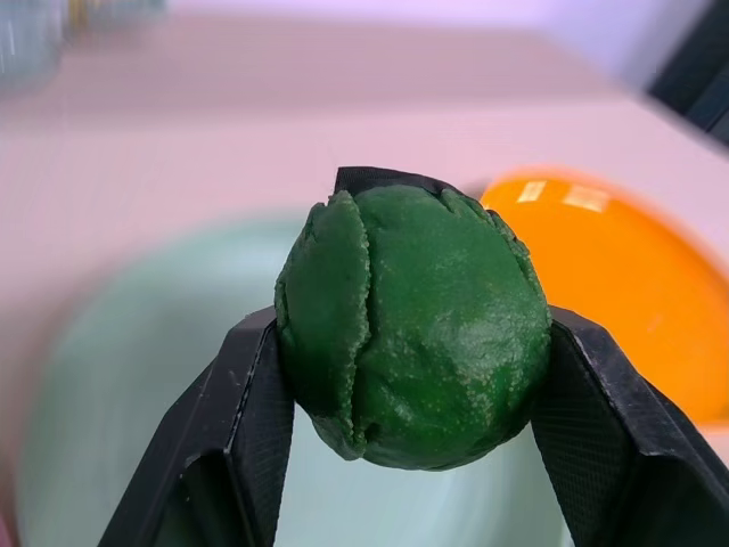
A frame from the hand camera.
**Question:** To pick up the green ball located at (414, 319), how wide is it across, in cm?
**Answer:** 4.8 cm

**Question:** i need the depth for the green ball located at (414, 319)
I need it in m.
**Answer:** 0.070 m

